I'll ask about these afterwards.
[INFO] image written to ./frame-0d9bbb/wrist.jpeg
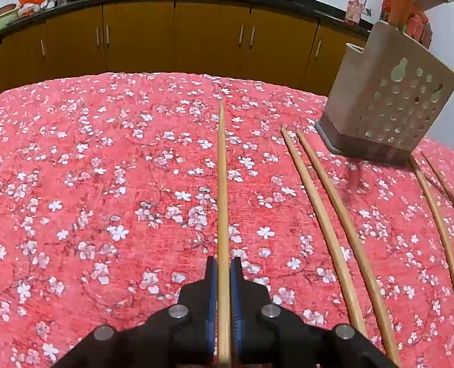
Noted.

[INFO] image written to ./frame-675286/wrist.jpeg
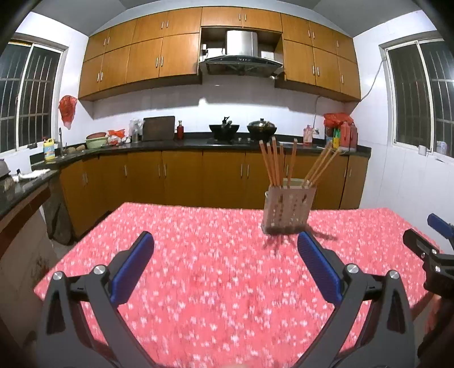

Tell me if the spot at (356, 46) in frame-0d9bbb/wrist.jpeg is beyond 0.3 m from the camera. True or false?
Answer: false
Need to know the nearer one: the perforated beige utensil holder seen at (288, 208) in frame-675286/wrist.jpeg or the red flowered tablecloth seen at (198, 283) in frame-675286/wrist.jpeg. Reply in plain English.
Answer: It looks like the red flowered tablecloth is nearer.
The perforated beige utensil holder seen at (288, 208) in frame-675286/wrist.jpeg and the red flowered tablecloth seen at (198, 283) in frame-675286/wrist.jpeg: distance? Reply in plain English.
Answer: roughly 0.293 m
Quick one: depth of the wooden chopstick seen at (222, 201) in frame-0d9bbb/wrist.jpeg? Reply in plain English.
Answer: Close to 0.152 m.
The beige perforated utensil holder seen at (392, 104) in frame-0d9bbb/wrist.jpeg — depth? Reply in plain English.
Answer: It's about 0.184 m away.
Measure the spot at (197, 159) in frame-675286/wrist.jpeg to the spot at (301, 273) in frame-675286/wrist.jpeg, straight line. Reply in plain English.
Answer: Close to 1.354 m.
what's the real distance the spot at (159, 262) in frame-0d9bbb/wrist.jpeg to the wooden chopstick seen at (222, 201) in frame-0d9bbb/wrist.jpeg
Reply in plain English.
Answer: Looks like 0.055 m.
